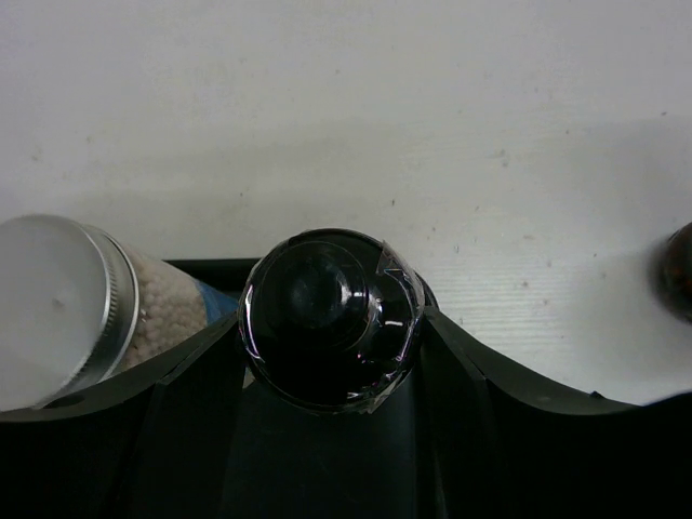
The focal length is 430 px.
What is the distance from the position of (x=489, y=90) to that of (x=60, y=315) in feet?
0.92

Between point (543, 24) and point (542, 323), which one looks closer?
point (542, 323)

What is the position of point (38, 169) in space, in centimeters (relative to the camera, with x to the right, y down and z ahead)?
(-23.3, -7.1, 31.6)

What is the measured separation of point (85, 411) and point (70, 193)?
0.987 ft

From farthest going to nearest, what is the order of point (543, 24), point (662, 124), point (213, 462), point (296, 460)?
point (543, 24) → point (662, 124) → point (296, 460) → point (213, 462)

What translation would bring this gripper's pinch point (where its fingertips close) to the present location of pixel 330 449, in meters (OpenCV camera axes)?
(-0.005, 0.085, 0.089)

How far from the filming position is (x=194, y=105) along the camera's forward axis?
31.5 cm

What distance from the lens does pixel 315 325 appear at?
11.8cm

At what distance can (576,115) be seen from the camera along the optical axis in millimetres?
277

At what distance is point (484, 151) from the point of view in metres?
0.28

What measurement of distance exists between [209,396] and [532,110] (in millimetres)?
272

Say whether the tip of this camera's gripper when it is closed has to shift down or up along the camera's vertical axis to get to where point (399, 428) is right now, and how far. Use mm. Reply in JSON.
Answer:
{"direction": "down", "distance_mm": 73}

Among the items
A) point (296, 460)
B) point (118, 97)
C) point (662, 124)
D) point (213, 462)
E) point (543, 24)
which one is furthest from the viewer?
point (118, 97)

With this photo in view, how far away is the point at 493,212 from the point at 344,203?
3.72 inches

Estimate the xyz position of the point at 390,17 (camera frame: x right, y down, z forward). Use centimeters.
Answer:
(3.2, -18.4, 31.6)

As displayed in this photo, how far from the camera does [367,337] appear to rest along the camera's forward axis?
12.2 centimetres

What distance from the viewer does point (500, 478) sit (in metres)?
0.07

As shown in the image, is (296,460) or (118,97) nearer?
(296,460)

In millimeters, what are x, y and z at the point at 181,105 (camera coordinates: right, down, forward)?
(-125, -118, 316)

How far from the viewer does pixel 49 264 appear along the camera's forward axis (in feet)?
0.40

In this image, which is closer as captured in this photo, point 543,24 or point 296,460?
point 296,460

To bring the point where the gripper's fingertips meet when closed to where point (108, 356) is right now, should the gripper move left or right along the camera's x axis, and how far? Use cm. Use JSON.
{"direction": "left", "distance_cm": 6.2}

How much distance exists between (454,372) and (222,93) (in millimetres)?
289

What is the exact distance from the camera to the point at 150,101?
1.053 feet

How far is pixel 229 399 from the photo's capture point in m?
0.12

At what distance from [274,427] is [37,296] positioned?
159 mm

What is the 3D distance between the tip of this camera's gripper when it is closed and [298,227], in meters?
0.14
